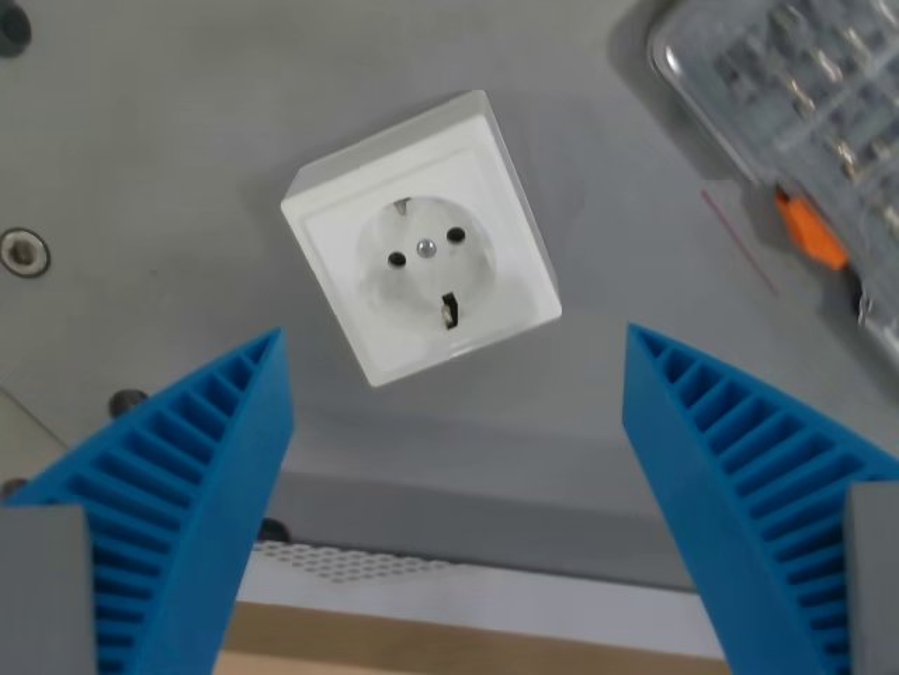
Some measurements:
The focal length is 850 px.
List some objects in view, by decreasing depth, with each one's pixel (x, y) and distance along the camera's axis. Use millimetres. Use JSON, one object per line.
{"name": "white power socket", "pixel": [422, 236], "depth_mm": 251}
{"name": "clear plastic organizer box", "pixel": [802, 96], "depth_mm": 249}

